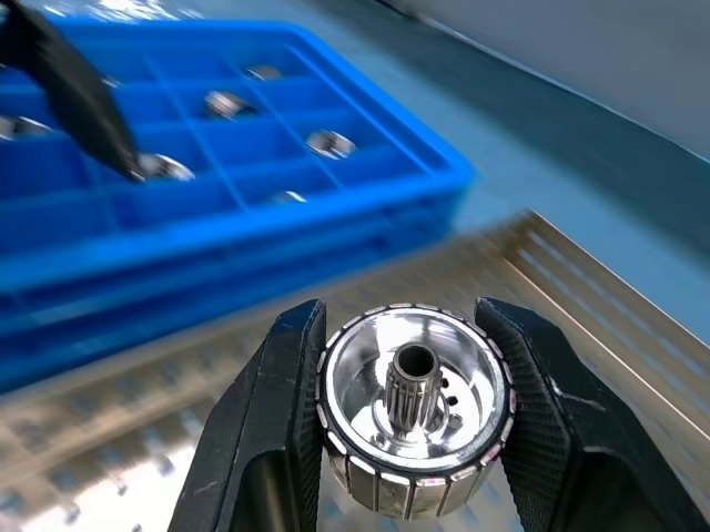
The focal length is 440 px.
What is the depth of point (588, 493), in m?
0.060
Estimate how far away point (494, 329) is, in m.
0.087
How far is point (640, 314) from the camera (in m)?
0.236
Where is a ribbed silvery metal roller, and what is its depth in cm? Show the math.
Pixel: (416, 423)
Endpoints: (324, 429), (512, 390)
Apparent span = √((512 − 324)² + (429 − 390)²) = 192 px
Actual span ≈ 3.2 cm
Distance from the camera = focal length × actual span ÷ apparent span = 440 × 3.2 ÷ 192 = 7.3 cm
